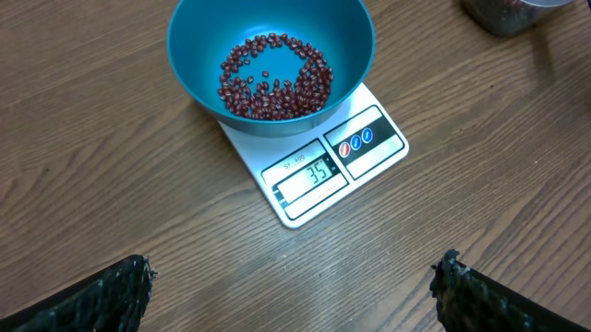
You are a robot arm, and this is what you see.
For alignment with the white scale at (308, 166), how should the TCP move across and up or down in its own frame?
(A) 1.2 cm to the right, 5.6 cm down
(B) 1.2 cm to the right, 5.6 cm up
(A)

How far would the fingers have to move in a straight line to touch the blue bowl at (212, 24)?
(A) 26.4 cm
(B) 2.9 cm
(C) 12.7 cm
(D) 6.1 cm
(A)

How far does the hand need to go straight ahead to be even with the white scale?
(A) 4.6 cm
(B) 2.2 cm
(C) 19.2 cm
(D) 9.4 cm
(C)

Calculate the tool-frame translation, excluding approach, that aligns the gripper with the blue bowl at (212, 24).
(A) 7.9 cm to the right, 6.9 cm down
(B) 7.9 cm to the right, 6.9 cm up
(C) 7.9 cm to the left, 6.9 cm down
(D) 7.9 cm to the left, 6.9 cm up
(D)

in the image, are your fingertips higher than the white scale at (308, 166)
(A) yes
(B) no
(B)

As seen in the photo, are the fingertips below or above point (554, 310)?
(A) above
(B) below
(A)

